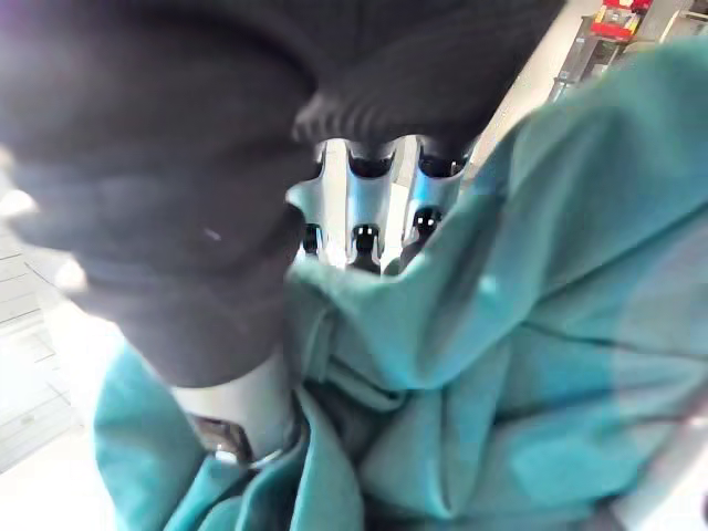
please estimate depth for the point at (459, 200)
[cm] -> From the viewpoint of this photo, the point at (459, 200) is 8.7 cm away.
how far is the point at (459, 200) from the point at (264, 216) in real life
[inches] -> A string stretched from the point at (264, 216) to the point at (459, 200) would measure 2.0 in.
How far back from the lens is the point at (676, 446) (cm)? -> From the viewpoint of this photo, the point at (676, 446) is 8.8 cm away.
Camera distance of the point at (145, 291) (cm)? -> Measured from the camera, the point at (145, 291) is 6.1 cm away.
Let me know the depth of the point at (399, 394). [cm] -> The camera sees the point at (399, 394) at a depth of 8.8 cm.
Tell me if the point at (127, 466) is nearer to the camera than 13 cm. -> yes
